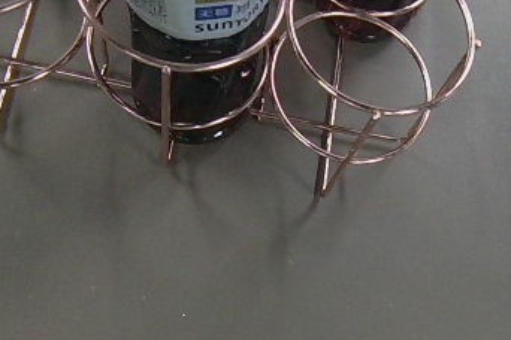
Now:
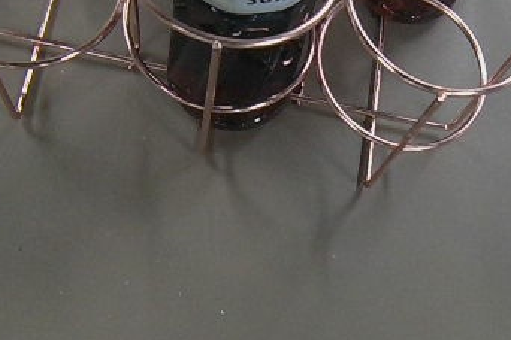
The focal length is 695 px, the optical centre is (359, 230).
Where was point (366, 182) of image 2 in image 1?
[322, 192]
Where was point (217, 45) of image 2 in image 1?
[166, 69]
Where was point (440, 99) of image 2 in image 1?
[375, 117]
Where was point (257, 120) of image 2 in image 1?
[218, 134]
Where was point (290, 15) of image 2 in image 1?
[238, 40]
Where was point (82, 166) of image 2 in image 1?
[52, 178]
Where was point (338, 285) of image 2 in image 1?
[294, 289]
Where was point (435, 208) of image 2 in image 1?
[389, 216]
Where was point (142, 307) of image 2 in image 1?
[107, 311]
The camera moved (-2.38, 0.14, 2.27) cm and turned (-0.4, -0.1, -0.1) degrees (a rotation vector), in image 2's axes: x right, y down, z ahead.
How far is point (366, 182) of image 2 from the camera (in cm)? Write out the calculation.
Match in image 1: (322, 192)
Lens distortion: small
Without the rotation = (322, 192) rotated by (0.4, 0.1, 0.1) degrees = (323, 187)
Parallax in x = 323 - 366 = -43 px
Pixels from centre = 323 - 359 = -36 px
Depth = (focal length · move right - pixels from centre · move ahead) / parallax = (695 · (-2.38) - (-36) · 2.27) / (-43) = (-1654.1 - (-81.72)) / (-43) = -1572.38 / (-43) = 36.6 cm
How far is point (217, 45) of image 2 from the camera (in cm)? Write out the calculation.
Match in image 1: (166, 69)
Lens distortion: small
Without the rotation = (166, 69) rotated by (0.4, 0.1, 0.1) degrees = (167, 64)
Parallax in x = 167 - 217 = -50 px
Pixels from centre = 167 - 359 = -192 px
Depth = (focal length · move right - pixels from centre · move ahead) / parallax = (695 · (-2.38) - (-192) · 2.27) / (-50) = (-1654.1 - (-435.84)) / (-50) = -1218.26 / (-50) = 24.4 cm
